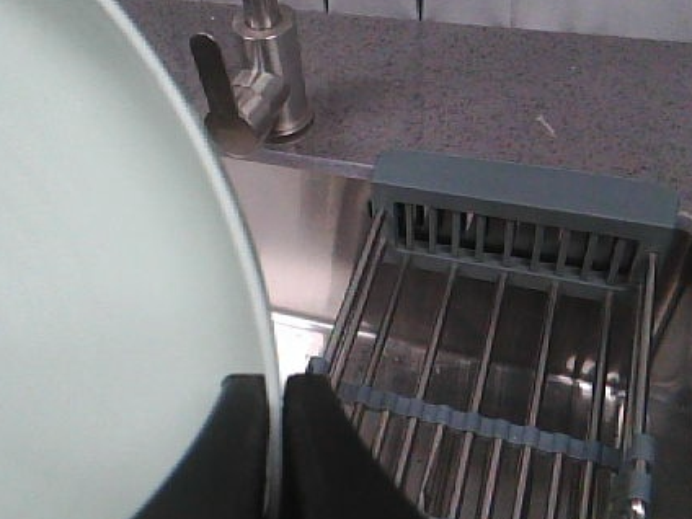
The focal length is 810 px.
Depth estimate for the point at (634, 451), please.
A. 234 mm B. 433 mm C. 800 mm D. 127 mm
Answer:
B
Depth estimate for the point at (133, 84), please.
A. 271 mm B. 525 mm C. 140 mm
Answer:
C
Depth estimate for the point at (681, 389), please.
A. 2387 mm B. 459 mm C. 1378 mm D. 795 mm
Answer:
B
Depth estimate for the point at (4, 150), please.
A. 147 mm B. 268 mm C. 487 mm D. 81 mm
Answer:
A
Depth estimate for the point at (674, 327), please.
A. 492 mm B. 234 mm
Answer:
A
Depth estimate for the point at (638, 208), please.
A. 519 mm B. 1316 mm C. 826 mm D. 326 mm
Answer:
A
